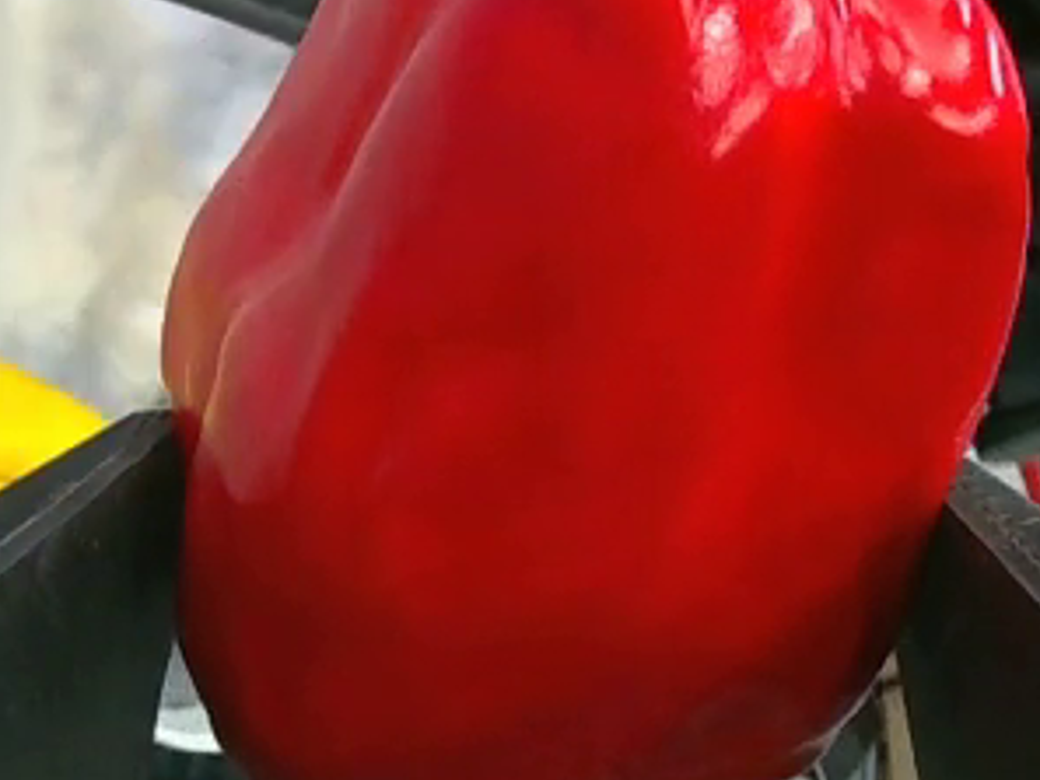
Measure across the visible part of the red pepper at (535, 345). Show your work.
Actual size ~ 7.2 cm
Edge pixels: (201, 214), (938, 503)
Apparent size = sqrt((938 - 201)**2 + (503 - 214)**2) = 792 px
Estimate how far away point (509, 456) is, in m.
0.099
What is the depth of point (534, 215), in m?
0.095
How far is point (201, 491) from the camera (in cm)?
11.7
